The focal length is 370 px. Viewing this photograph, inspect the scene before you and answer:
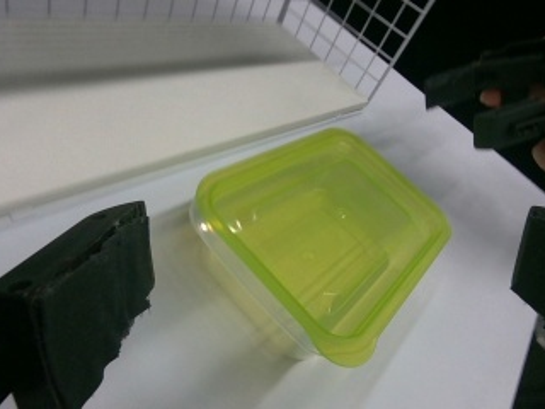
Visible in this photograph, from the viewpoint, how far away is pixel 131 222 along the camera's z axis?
83 mm

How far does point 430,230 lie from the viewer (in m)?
0.241

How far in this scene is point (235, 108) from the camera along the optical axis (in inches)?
11.72

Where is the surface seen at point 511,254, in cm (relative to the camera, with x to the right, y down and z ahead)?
(23.4, 4.9, 34.4)

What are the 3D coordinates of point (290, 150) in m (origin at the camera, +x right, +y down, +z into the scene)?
(0.012, -0.033, 0.230)

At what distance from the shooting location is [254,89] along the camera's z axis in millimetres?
328

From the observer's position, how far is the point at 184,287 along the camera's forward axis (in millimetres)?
199

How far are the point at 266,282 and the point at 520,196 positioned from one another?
0.418 m

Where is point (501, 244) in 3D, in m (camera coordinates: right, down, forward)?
(0.227, 0.040, 0.349)

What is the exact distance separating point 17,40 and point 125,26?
0.085m

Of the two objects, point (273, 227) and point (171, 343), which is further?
point (273, 227)

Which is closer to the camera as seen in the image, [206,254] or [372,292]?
[206,254]

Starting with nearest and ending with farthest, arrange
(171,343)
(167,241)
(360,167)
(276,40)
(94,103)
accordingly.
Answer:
(171,343) < (167,241) < (94,103) < (360,167) < (276,40)

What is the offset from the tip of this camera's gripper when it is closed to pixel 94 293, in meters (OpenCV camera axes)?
(-0.050, 0.009, -0.043)

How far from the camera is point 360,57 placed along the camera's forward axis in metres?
0.520

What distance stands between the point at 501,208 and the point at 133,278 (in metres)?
0.426

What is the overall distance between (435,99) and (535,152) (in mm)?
104

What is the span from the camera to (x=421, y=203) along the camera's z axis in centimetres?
24.8

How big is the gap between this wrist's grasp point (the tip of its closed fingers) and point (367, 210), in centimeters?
17.4

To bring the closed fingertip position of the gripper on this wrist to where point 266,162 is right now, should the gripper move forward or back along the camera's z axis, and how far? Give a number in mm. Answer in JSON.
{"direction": "forward", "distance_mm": 101}

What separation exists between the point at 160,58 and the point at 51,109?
107 millimetres

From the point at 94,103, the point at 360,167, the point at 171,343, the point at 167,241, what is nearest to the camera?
the point at 171,343

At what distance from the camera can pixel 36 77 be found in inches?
9.32

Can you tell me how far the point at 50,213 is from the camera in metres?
0.198

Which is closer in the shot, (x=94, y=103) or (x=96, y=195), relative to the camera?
(x=96, y=195)

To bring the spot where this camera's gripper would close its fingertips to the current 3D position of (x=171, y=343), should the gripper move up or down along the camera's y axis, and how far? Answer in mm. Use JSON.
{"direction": "down", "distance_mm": 58}

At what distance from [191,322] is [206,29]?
29.1 cm
